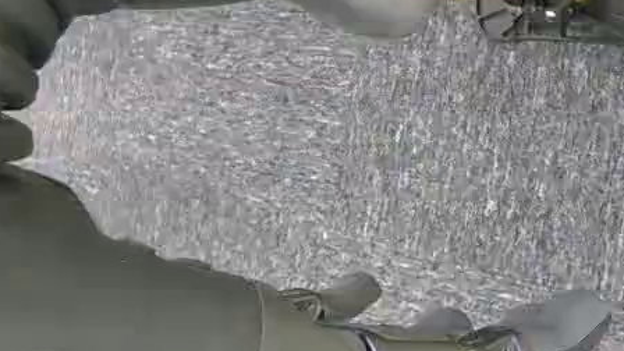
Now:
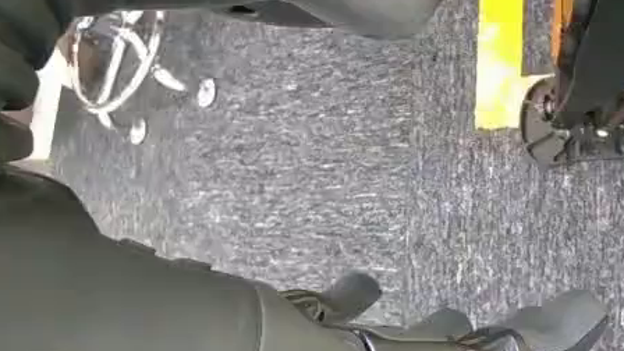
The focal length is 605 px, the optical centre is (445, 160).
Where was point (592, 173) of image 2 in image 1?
[536, 53]
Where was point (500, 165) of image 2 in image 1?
[452, 34]
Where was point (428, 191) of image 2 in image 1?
[379, 51]
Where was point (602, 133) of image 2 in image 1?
[550, 13]
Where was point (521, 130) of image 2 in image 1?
[476, 2]
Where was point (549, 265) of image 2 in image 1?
[483, 135]
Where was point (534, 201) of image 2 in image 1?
[478, 73]
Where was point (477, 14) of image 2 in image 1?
out of view
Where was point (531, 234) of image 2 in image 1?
[471, 104]
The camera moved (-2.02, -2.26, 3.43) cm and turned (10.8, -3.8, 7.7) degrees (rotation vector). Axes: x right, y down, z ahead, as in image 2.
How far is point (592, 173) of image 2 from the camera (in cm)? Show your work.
Match in image 1: (536, 53)
Lens distortion: small
Corrected for the turn = (536, 53) rotated by (-10.8, 3.8, -7.7) degrees = (568, 153)
Shift in x = 568 − 592 = -24 px
Pixels from centre = 568 − 445 = 123 px
Depth = (focal length × move right − pixels from centre × move ahead) ÷ shift = (605 × (-2.02) − 123 × 3.43) ÷ (-24) = (-1222.1 − 421.89) ÷ (-24) = -1643.99 ÷ (-24) = 68.5 cm
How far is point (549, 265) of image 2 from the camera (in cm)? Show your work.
Match in image 1: (483, 135)
Lens distortion: small
Corrected for the turn = (483, 135) rotated by (-10.8, 3.8, -7.7) degrees = (528, 242)
Shift in y = 242 − 265 = -23 px
Pixels from centre = 242 − 160 = 82 px
Depth = (focal length × move down − pixels from centre × move ahead) ÷ shift = (605 × (-2.26) − 82 × 3.43) ÷ (-23) = (-1367.3 − 281.26) ÷ (-23) = -1648.56 ÷ (-23) = 71.7 cm
